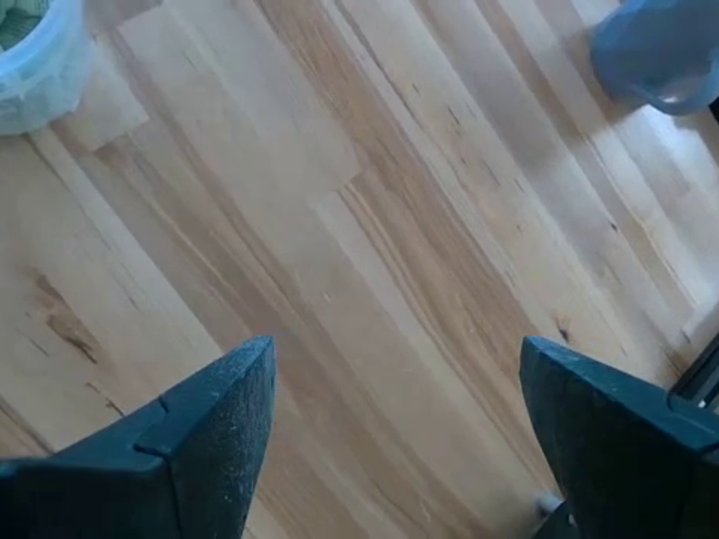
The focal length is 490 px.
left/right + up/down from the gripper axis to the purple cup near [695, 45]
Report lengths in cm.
19.0 right; 8.0 up
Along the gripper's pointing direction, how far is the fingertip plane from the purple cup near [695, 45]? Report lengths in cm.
22.0
